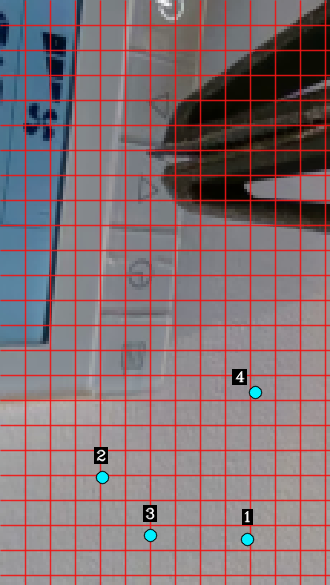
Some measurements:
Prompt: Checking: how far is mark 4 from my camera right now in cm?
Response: 18.5 cm

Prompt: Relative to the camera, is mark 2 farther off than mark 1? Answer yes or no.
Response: No

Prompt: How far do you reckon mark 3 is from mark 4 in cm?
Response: 4.5 cm

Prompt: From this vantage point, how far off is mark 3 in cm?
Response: 17.5 cm

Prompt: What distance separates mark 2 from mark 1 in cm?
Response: 5.3 cm

